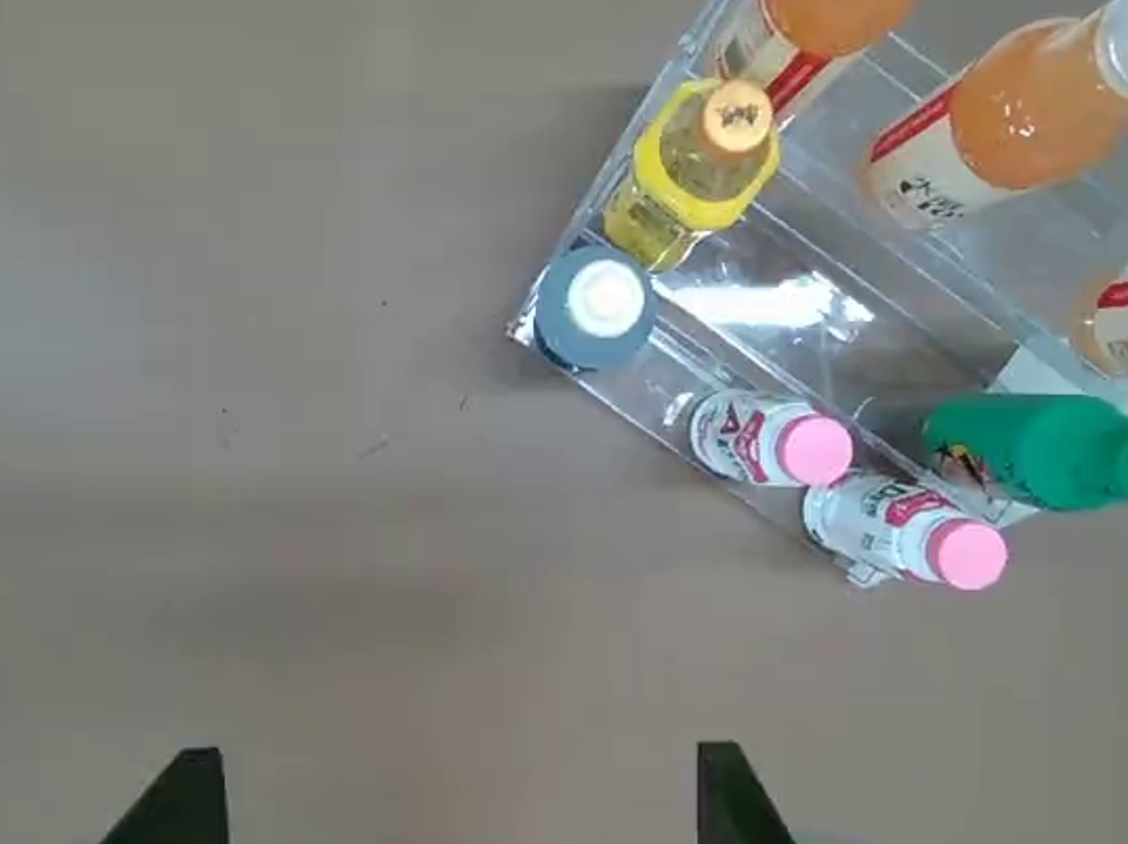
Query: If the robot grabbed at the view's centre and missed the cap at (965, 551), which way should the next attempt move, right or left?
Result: Right.
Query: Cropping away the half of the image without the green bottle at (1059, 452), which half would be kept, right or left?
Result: Right.
